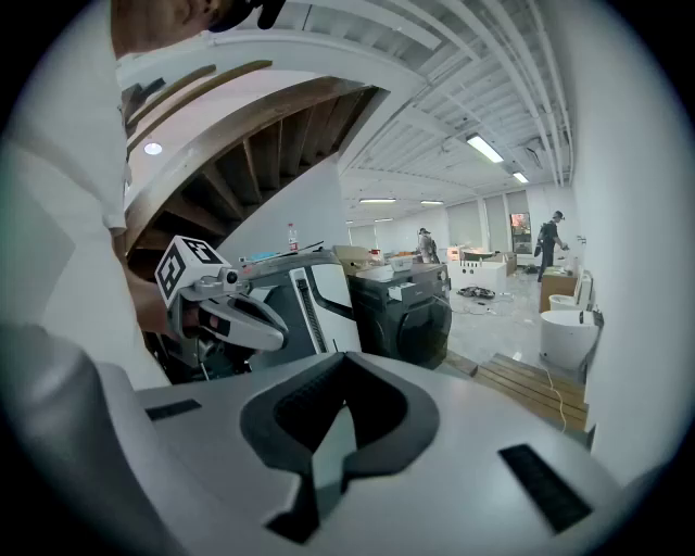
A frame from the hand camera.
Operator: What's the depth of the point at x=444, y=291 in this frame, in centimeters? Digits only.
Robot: 108.7
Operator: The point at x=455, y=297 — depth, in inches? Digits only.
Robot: 125.8
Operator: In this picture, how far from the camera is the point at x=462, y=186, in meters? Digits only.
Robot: 4.165
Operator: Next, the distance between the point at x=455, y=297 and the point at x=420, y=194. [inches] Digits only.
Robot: 138.1
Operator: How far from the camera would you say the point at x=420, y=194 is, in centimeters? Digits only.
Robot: 481.0
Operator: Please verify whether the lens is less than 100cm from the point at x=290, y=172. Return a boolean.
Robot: false
